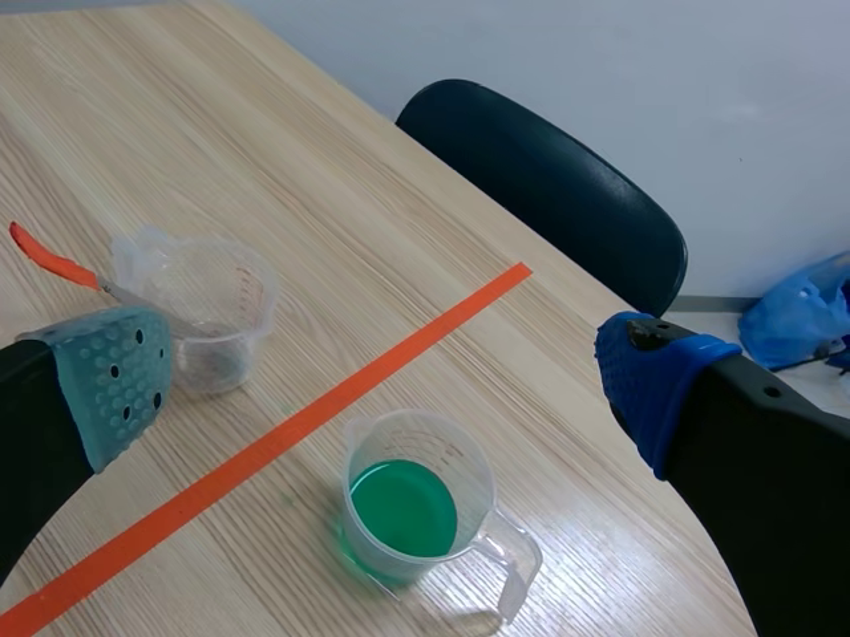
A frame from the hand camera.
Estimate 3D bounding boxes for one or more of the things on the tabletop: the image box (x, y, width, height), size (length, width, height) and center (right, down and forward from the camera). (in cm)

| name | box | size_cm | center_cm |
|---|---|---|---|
| clear plastic measuring cup | [343, 410, 199, 212] | [15.5, 8.9, 8.3] | [1.7, 12.9, 33.8] |
| clear plastic measuring cup | [112, 227, 166, 166] | [11.1, 8.9, 8.4] | [-16.9, 0.3, 37.9] |

